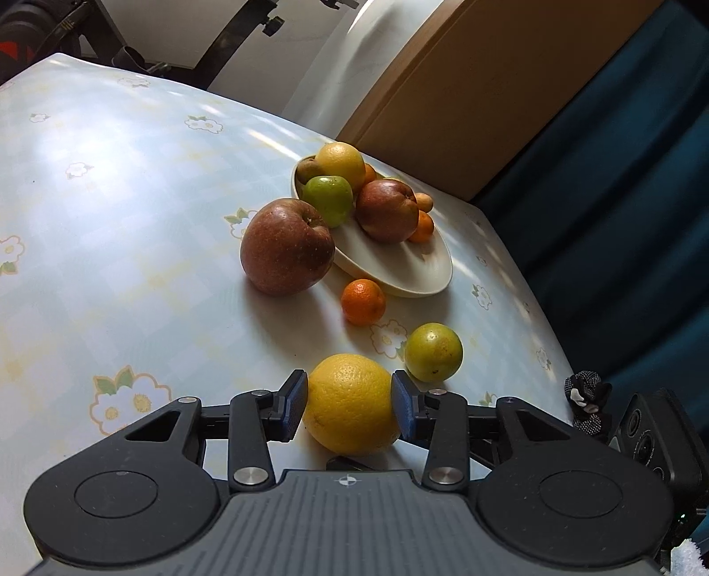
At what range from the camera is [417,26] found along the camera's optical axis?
42.6cm

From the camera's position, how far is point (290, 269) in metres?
0.20

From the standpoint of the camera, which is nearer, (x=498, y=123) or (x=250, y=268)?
(x=250, y=268)

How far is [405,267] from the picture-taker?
13.64 inches

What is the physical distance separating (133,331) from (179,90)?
1.173 feet

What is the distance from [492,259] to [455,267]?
0.505ft

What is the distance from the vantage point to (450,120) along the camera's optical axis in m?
0.51

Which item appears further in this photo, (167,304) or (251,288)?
(251,288)

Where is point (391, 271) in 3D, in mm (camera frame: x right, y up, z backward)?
(43, 27, -326)

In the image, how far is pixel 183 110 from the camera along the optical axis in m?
0.31

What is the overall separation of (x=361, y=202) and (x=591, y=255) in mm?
522

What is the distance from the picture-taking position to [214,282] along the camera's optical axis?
8.25 inches

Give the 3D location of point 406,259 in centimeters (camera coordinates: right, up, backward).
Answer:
(6.3, 4.3, -35.7)

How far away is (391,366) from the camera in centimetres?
25.7

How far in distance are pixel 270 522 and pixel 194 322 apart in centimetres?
16.1

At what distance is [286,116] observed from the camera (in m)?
0.95

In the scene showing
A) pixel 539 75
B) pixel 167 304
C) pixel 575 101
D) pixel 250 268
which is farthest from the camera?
pixel 575 101
